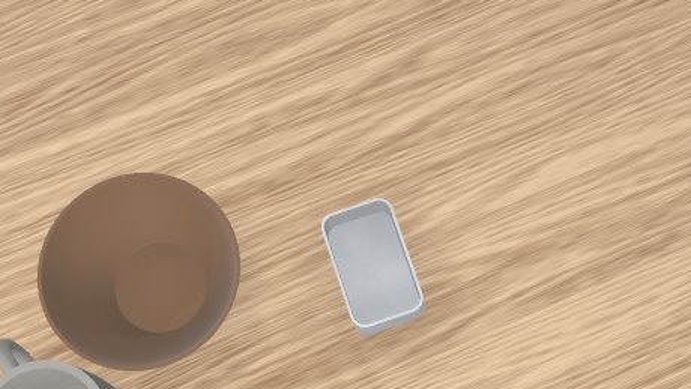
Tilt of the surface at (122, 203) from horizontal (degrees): 63
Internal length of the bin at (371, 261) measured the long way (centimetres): 7.3
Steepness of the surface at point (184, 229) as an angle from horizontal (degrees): 57
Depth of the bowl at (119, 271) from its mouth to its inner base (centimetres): 5.3
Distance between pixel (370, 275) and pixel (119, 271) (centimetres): 15.9
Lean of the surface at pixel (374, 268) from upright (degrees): 90
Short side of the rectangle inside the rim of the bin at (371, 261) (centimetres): 4.3
